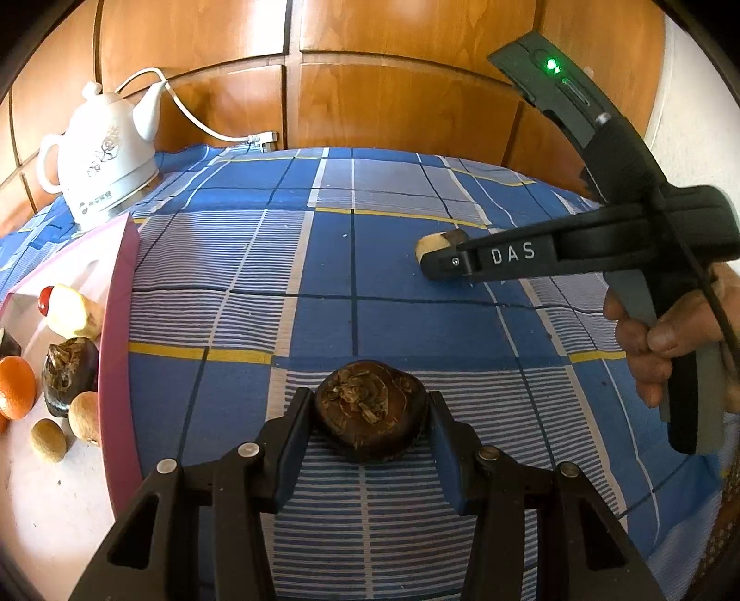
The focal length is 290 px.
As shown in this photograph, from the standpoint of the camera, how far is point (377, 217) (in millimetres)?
238

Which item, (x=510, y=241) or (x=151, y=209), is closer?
(x=510, y=241)

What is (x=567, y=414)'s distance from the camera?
126mm

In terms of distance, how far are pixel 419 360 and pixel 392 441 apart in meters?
0.06

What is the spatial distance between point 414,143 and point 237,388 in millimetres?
455

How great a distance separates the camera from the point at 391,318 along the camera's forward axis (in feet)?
0.53

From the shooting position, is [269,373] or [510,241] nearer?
[510,241]

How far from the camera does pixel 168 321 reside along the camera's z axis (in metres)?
0.14

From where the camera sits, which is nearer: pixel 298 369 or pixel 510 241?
pixel 510 241

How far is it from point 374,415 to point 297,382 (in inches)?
1.79

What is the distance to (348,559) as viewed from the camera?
0.08 meters

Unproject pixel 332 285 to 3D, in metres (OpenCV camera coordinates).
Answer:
(-0.022, -0.023, 0.176)

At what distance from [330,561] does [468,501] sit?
0.06m

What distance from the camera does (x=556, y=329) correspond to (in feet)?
0.56

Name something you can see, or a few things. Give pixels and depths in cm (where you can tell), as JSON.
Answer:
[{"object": "pink-rimmed white tray", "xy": [118, 324]}, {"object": "table", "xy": [324, 259], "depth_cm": 19.3}, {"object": "dark brown round fruit", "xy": [370, 409], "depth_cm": 10.1}, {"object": "white electric kettle", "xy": [102, 157]}]

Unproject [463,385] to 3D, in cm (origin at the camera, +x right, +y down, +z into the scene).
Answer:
(4.8, 3.2, 13.7)

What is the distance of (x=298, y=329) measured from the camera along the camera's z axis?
0.15 metres

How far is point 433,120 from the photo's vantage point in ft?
1.22
